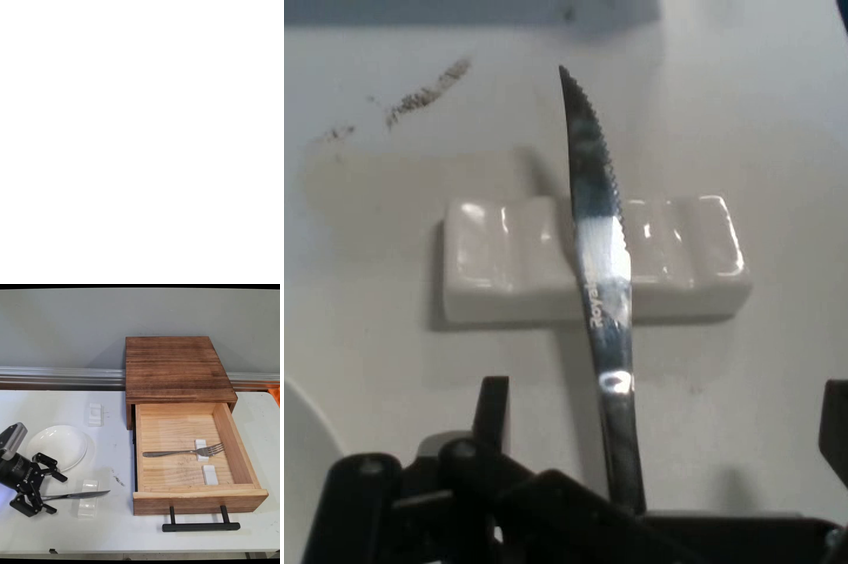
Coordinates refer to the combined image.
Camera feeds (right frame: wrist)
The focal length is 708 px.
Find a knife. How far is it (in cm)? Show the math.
Location: (603, 283)
Edge pixels: (581, 291), (630, 286)
Apparent size = √((630 − 581)² + (291 − 286)²) = 49 px
Actual size ≈ 1.6 cm
Distance = focal length × actual size / apparent size = 708 × 1.6 / 49 = 23.1 cm
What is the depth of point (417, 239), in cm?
25.5
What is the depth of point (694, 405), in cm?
23.6
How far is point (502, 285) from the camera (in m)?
0.226
